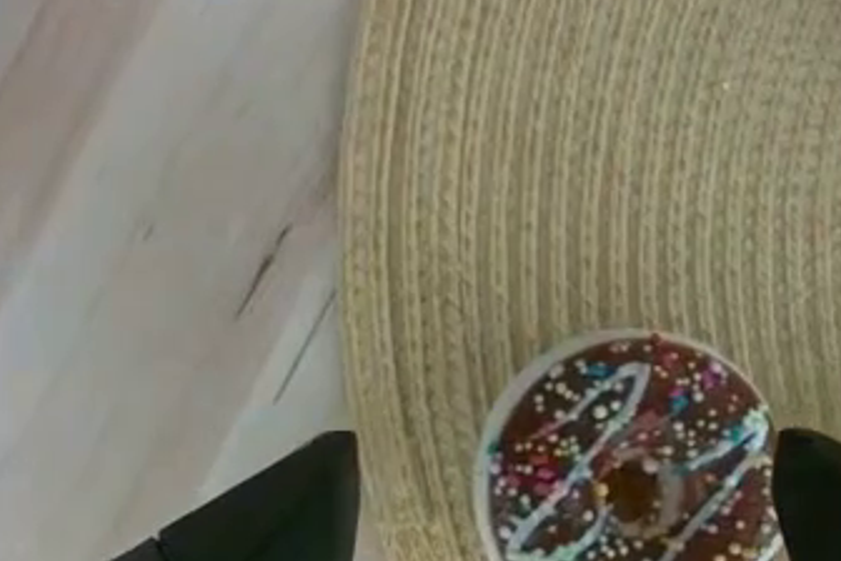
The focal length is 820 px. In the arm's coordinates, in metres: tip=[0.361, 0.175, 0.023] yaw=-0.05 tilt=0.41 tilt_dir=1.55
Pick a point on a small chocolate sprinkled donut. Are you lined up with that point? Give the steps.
Small chocolate sprinkled donut: at (632, 524)
Spot straight below the gripper: (585, 470)
Error right in the picture: about 0.006 m
Error up in the picture: about -0.008 m
Picture right, in the arm's axes = (cos(yaw), sin(yaw)) = (cos(-0.05), sin(-0.05)) = (0.999, -0.050)
Picture up, in the arm's axes = (-sin(yaw), cos(yaw)) = (0.050, 0.999)
Move = error right * picture right + error up * picture up = 0.006 * (0.999, -0.050) + (-0.008) * (0.050, 0.999) = (0.006, -0.008) m
Target = tip + move = (0.361, 0.175) + (0.006, -0.008) = (0.367, 0.167) m
Length of the move = sqrt(0.006^2 + (-0.008)^2) = 0.010 m
Lined up (within 0.02 m)? 0.010 < 0.02, so yes
